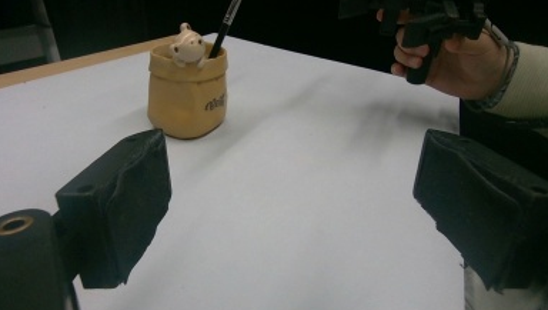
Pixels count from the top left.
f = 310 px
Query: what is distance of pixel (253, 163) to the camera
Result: about 28.9 centimeters
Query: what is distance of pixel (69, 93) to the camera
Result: about 36.7 centimeters
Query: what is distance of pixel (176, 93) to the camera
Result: about 28.5 centimeters
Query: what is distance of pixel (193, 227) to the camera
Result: about 21.6 centimeters
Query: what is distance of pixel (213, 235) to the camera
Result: about 21.3 centimeters
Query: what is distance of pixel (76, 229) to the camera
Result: about 6.4 centimeters
